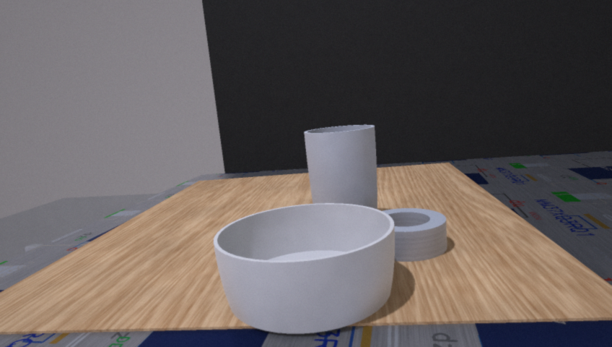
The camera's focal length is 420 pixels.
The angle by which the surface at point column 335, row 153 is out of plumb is 1 deg.
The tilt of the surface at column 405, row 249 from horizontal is 90 deg.
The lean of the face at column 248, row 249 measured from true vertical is 6 deg.
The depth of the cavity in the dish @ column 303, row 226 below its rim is 3.0 cm.
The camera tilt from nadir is 80 deg.
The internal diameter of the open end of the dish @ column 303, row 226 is 9.2 cm.
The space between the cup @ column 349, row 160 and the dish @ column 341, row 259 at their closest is 3.1 cm.
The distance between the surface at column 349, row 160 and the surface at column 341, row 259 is 12.3 cm.
